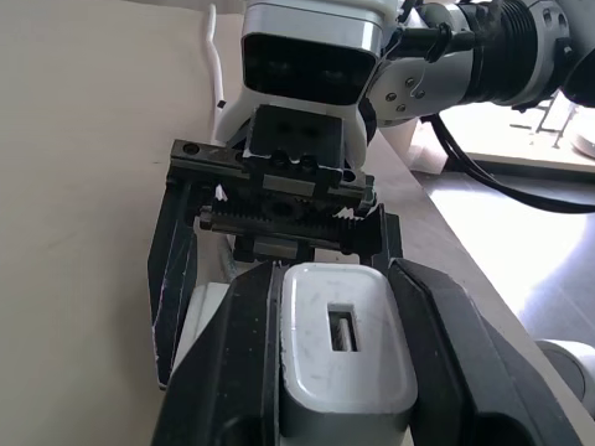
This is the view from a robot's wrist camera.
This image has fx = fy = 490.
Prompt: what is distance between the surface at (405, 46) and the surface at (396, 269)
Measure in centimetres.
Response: 9.7

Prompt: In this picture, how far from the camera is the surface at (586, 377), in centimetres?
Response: 35.4

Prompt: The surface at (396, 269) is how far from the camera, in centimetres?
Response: 9.4

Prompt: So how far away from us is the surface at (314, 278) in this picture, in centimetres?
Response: 9.4

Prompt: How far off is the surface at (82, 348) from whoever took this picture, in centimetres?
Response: 17.0

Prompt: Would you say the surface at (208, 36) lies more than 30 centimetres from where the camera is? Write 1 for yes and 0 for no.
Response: 1

